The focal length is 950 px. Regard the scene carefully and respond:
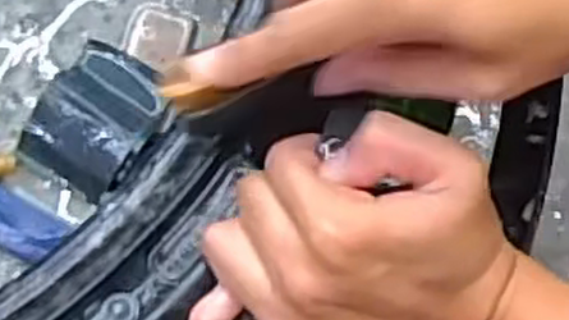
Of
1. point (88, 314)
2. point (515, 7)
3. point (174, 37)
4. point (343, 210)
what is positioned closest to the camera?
point (515, 7)

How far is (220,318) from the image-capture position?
34.1 cm

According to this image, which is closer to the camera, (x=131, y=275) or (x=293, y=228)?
(x=293, y=228)

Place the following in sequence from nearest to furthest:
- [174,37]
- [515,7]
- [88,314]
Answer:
1. [515,7]
2. [88,314]
3. [174,37]

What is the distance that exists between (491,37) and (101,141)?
1.228 feet

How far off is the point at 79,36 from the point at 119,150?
9.6 cm

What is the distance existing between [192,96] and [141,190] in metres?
0.066

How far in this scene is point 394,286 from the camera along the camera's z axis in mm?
320

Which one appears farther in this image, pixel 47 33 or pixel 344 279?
pixel 47 33

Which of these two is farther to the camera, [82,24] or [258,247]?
[82,24]

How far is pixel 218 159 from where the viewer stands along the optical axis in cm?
37.7

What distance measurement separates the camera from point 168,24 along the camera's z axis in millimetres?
647

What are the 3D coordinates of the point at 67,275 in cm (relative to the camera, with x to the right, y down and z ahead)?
(-8.5, 4.5, 37.0)

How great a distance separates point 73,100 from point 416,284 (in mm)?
351

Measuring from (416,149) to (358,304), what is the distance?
5.5cm

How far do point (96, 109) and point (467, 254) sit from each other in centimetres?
34.8

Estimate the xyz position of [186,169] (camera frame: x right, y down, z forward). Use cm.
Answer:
(-3.9, 0.4, 37.9)

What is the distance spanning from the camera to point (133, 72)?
2.063 feet

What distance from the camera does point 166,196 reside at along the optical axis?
37.4cm

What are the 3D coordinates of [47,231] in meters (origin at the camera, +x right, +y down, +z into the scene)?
(-0.152, 0.046, 0.605)

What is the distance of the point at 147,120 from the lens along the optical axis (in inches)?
24.36

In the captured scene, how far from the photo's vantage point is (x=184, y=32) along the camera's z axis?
2.125 feet

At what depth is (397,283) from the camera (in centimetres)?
32.0
